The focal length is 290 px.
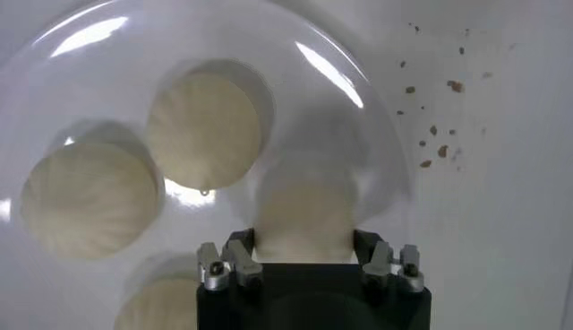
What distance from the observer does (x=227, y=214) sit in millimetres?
233

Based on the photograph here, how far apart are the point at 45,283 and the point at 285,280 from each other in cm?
19.4

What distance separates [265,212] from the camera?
0.228 metres

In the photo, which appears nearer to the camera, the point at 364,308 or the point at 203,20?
the point at 364,308

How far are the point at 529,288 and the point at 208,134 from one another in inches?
12.82

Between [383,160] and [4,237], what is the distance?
0.926 feet

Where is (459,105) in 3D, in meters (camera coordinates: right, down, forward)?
(0.146, -0.052, 0.251)

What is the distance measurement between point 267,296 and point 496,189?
237 mm

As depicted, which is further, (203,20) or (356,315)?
(203,20)

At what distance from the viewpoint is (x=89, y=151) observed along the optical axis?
0.658 ft

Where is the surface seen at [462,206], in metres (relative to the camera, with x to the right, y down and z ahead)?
(0.155, 0.036, 0.261)

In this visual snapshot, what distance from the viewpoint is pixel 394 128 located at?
229 mm

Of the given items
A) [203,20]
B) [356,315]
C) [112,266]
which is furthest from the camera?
[112,266]

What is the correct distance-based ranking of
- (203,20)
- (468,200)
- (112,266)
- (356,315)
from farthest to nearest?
(468,200) > (112,266) > (203,20) > (356,315)

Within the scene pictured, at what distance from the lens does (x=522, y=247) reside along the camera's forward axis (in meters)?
0.272

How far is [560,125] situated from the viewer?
0.263m

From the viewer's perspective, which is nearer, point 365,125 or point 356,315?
point 356,315

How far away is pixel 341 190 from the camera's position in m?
0.240

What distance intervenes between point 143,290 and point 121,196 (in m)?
0.078

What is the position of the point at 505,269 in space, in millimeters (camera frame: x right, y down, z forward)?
(202, 97, 273)

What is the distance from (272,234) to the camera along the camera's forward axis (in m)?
0.224

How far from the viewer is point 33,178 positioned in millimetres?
189

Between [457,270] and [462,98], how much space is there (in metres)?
0.155
